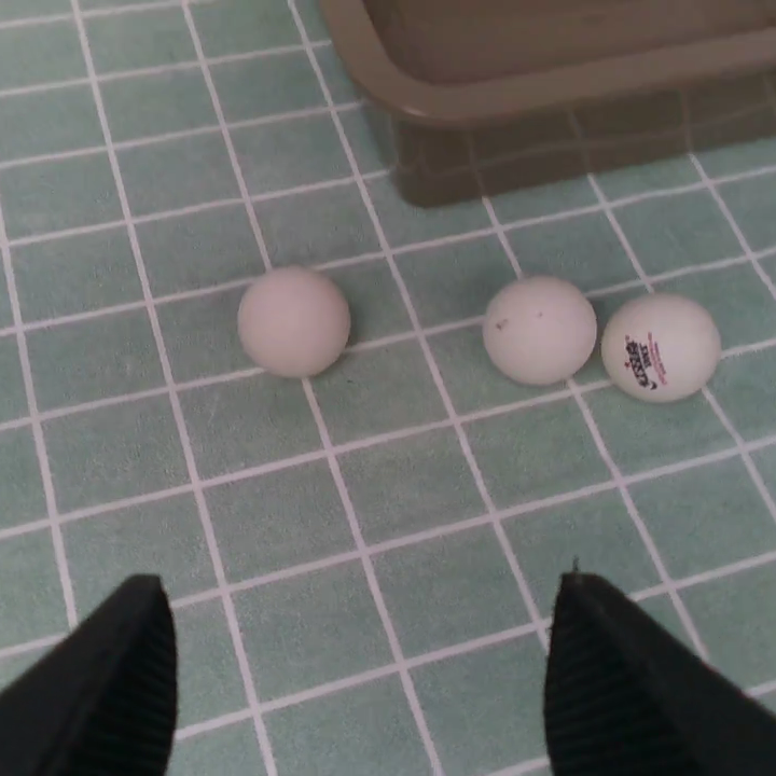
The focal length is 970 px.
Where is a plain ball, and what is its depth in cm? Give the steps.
Location: (293, 308)
Endpoints: (239, 314), (350, 330)
Span in the image = sqrt((350 - 239)**2 + (330 - 314)**2) = 112 px
Actual span ~ 3.9 cm
Depth = focal length * actual span / span in the image = 970 * 3.9 / 112 = 33.8 cm
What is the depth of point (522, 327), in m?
0.337
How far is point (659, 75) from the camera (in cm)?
32.1
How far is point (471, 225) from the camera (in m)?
0.398
